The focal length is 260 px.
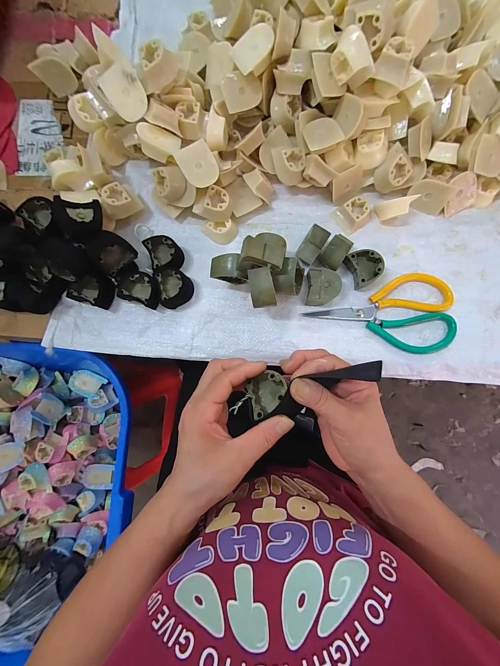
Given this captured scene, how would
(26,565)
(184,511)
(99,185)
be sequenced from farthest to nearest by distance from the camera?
(26,565) > (99,185) > (184,511)

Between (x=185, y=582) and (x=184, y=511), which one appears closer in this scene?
(x=185, y=582)

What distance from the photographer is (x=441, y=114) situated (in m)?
0.316

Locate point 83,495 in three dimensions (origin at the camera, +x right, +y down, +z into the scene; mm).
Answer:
(-309, 303, 474)

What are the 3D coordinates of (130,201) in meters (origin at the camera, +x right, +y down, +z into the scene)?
(-0.161, -0.178, 0.344)

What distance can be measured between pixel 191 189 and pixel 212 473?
0.322m

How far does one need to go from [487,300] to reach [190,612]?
0.451 metres

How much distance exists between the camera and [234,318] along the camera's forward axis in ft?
1.152

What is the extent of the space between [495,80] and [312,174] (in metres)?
0.247

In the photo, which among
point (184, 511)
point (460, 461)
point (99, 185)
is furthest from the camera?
point (460, 461)

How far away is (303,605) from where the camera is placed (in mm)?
157

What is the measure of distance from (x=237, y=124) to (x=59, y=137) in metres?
0.268

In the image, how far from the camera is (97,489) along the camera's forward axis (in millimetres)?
475

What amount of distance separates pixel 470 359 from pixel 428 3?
39.9 centimetres

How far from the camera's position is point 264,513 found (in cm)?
21.8

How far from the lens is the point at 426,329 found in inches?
13.28

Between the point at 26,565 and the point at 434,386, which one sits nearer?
the point at 26,565

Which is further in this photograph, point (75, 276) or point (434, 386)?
point (434, 386)

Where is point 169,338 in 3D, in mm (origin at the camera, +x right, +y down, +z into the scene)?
(-109, 8, 347)

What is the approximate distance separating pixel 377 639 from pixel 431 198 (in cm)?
43.9

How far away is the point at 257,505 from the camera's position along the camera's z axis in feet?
0.759

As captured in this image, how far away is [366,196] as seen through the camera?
0.363m

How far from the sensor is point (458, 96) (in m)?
0.296
